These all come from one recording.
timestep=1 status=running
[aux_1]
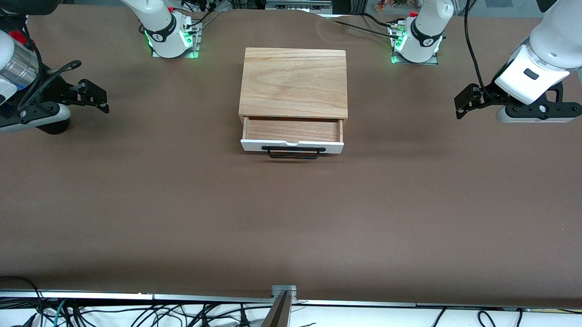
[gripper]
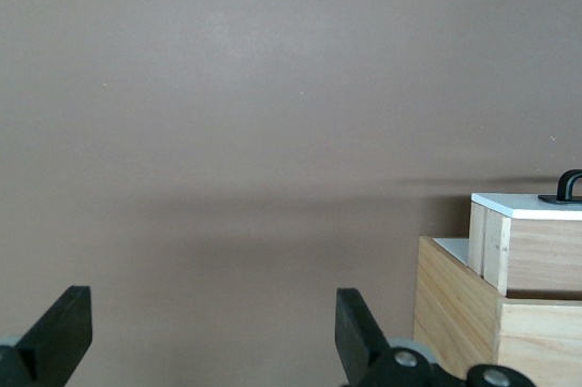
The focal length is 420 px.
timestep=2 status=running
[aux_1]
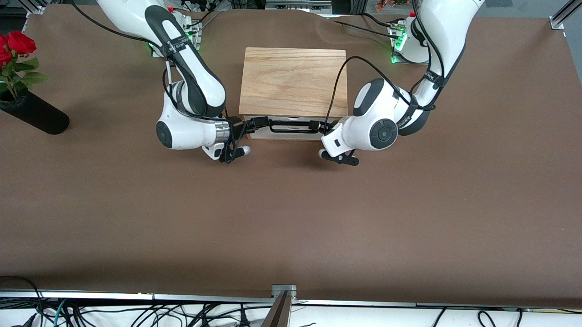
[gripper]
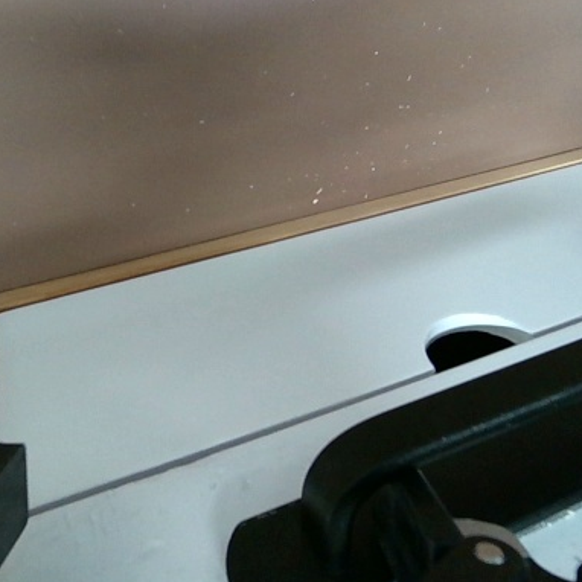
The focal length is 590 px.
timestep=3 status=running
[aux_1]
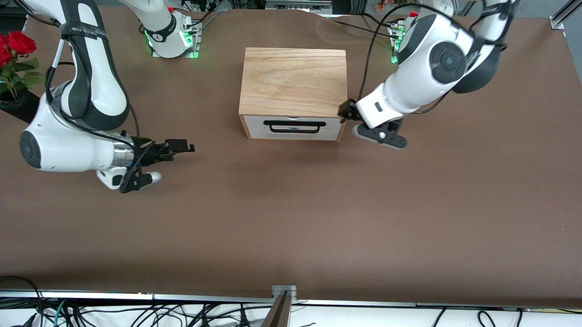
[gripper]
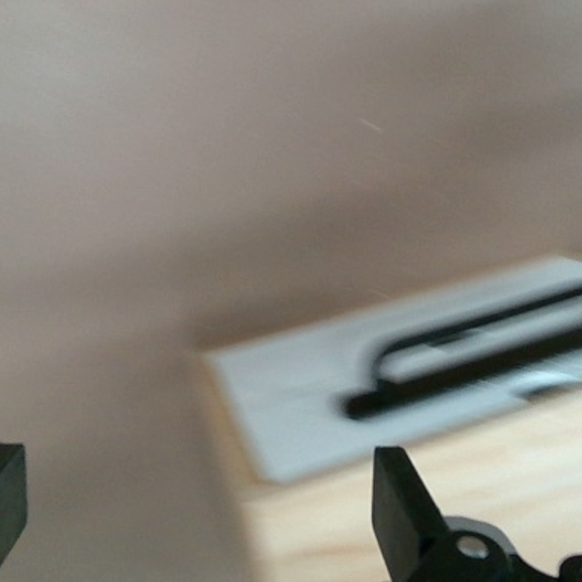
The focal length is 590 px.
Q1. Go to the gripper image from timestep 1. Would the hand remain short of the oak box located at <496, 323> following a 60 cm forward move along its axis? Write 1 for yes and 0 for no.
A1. 0

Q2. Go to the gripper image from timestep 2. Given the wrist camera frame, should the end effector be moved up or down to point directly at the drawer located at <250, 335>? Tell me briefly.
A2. Needs to go up.

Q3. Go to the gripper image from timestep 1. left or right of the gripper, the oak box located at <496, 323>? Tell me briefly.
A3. Right for the oak box located at <496, 323>.

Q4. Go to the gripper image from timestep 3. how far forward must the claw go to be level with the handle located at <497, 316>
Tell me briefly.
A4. Looks like 24.3 cm.

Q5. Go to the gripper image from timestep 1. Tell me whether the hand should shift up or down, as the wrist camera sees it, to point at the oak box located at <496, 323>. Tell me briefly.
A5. Down, in the image.

